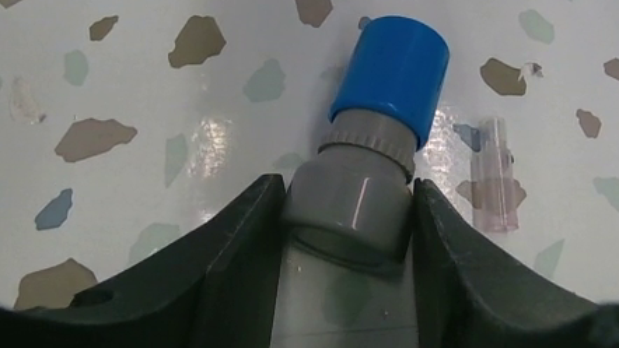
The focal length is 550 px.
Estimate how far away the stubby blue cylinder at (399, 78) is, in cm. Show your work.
Actual size ≈ 2.5 cm
Endpoints: (350, 62), (439, 92)
Size in pixels = √((439 − 350)² + (92 − 62)²) = 94 px
Distance from the camera = focal length × actual size / size in pixels = 550 × 2.5 / 94 = 14.6 cm
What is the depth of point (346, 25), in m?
0.178
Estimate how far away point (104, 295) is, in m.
0.073
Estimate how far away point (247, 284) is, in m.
0.097
